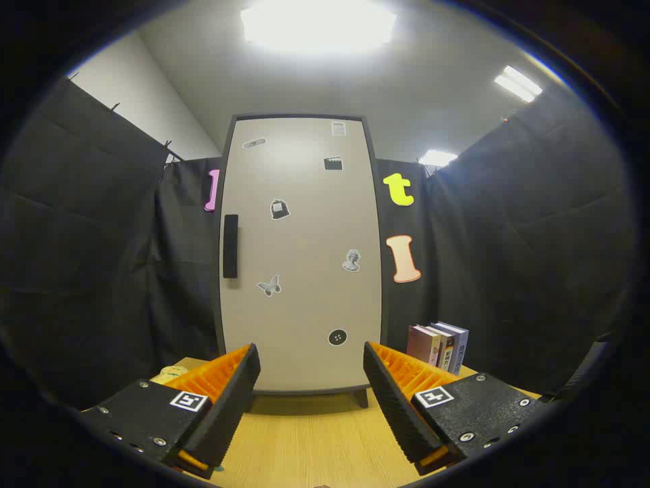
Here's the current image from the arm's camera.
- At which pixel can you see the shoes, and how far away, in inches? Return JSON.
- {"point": null, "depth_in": null}
- dist point (370, 276) to point (333, 370)? I need it in inches. Return JSON.
- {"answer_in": 10}
- is the camera less than 70 inches away from point (204, 309)
Return JSON.
- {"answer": true}
- Depth comparison between point (153, 267) and the cabinet: which is farther? Return JSON.
- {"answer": "point (153, 267)"}
